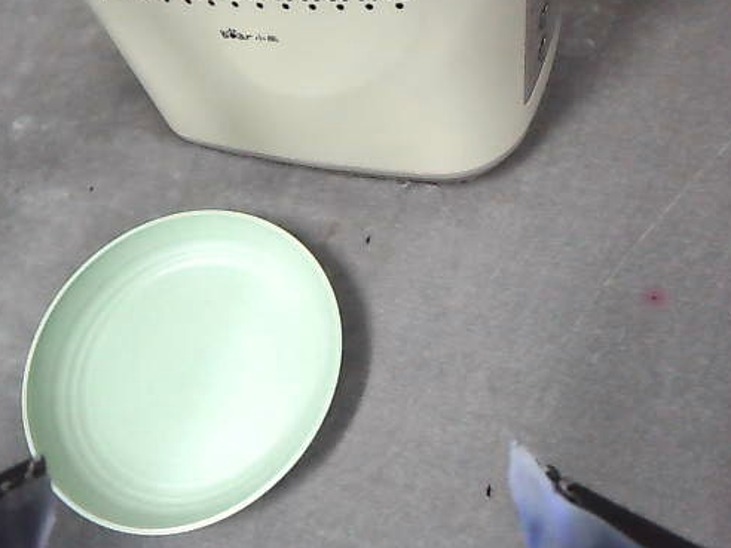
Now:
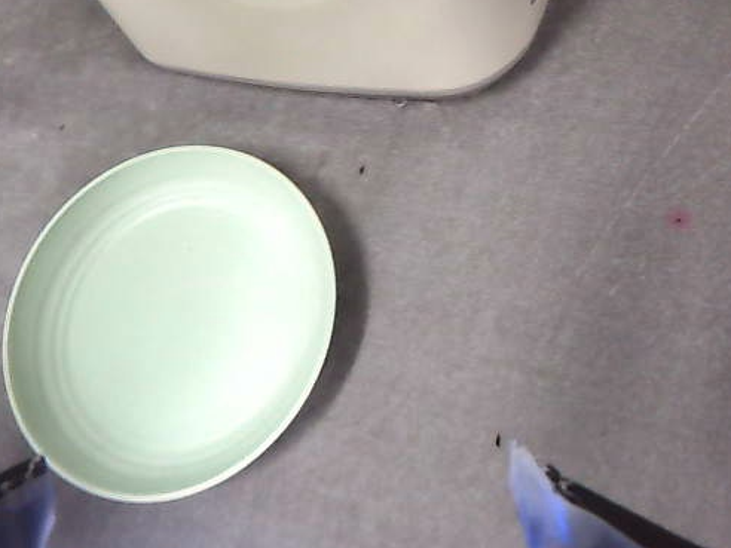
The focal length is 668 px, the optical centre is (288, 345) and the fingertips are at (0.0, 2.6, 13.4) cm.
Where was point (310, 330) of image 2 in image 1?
[316, 380]
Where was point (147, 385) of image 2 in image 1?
[157, 426]
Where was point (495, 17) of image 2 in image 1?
[493, 113]
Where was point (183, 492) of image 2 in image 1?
[186, 527]
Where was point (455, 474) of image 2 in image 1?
[448, 521]
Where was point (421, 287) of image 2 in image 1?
[419, 347]
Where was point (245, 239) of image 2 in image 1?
[258, 296]
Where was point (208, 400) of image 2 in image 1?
[215, 442]
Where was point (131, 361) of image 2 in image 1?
[143, 403]
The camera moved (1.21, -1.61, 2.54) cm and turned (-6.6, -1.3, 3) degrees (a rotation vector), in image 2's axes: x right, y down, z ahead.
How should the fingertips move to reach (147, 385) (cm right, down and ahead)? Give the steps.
Same point in image 1: (157, 426)
Lens distortion: small
Corrected for the turn = (157, 426) rotated by (6.6, 1.3, -3) degrees = (176, 355)
Parallax in y = 355 − 385 = -30 px
Pixels from centre = 355 − 345 = 10 px
Depth = (focal length × move down − pixels from centre × move ahead) ÷ parallax = (668 × (-1.61) − 10 × 2.54) ÷ (-30) = (-1075.48 − 25.4) ÷ (-30) = -1100.88 ÷ (-30) = 36.7 cm
Right of the camera = (x − centre x) × depth ÷ focal length = (147 − 288) × 36.7 ÷ 668 = -7.7 cm
Down from the camera = (y − centre y) × depth ÷ focal length = (385 − 345) × 36.7 ÷ 668 = 2.2 cm
Offset = (right, down, depth) − fingertips = (-7.7, 2.2, 36.7) − (0.0, 2.6, 13.4) = (-7.7, -0.4, 23.3) cm
Would closing now pinch that exact spot? no
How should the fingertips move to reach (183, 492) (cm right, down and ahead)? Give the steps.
Same point in image 1: (186, 527)
Lens distortion: small
Corrected for the turn = (186, 527) rotated by (6.6, 1.3, -3) degrees = (211, 451)
Parallax in y = 451 − 492 = -41 px
Pixels from centre = 451 − 345 = 106 px
Depth = (focal length × move down − pixels from centre × move ahead) ÷ parallax = (668 × (-1.61) − 106 × 2.54) ÷ (-41) = (-1075.48 − 269.24) ÷ (-41) = -1344.72 ÷ (-41) = 32.8 cm
Right of the camera = (x − centre x) × depth ÷ focal length = (183 − 288) × 32.8 ÷ 668 = -5.2 cm
Down from the camera = (y − centre y) × depth ÷ focal length = (492 − 345) × 32.8 ÷ 668 = 7.2 cm
Offset = (right, down, depth) − fingertips = (-5.2, 7.2, 32.8) − (0.0, 2.6, 13.4) = (-5.2, 4.6, 19.4) cm
Would closing now pinch that exact spot? no
